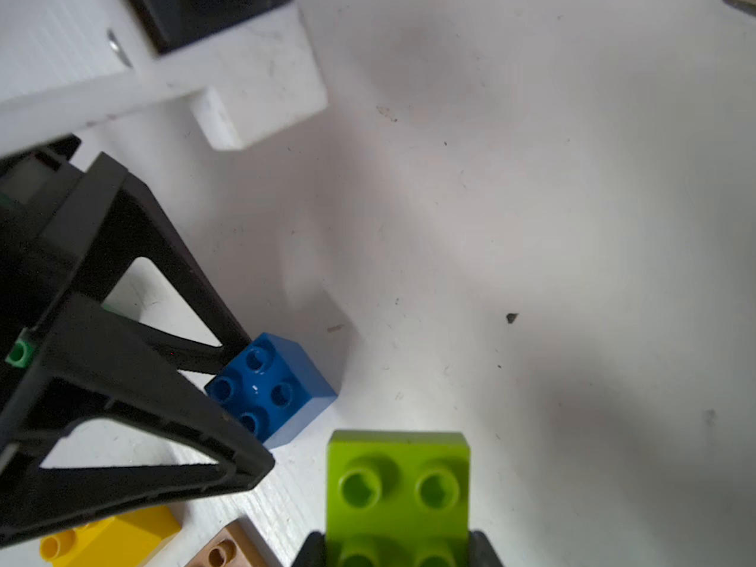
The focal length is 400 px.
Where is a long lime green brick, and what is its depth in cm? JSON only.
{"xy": [396, 474], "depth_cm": 8.2}
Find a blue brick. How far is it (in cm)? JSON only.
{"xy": [272, 390], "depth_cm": 14.7}
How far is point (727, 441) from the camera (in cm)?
16.5
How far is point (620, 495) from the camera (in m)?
0.167
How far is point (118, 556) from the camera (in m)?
0.169
